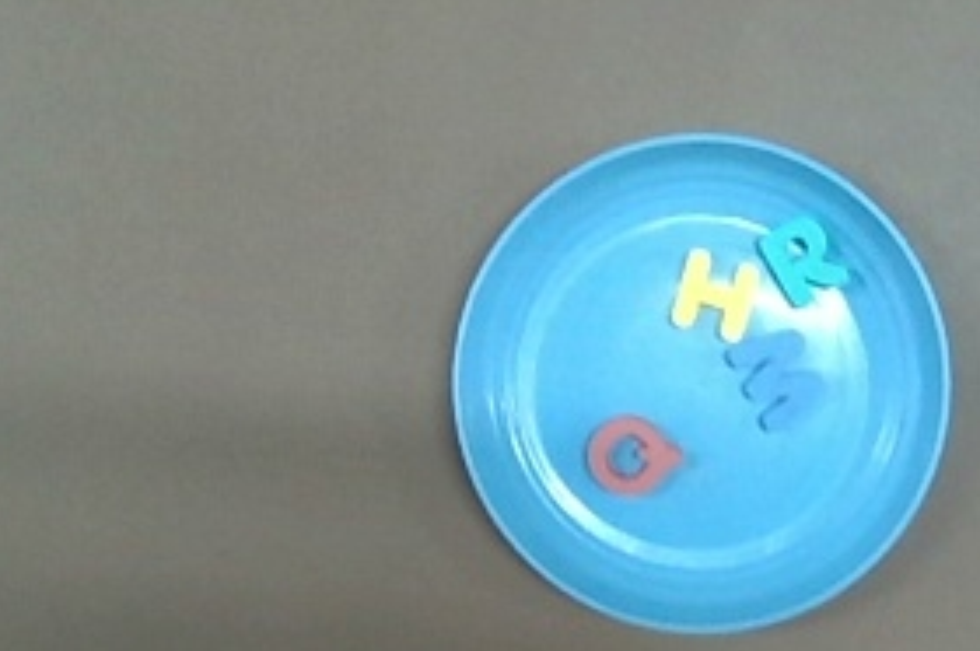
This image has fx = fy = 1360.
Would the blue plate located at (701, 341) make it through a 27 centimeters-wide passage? yes
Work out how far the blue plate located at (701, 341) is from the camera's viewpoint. Roughly 55.5 centimeters from the viewpoint.
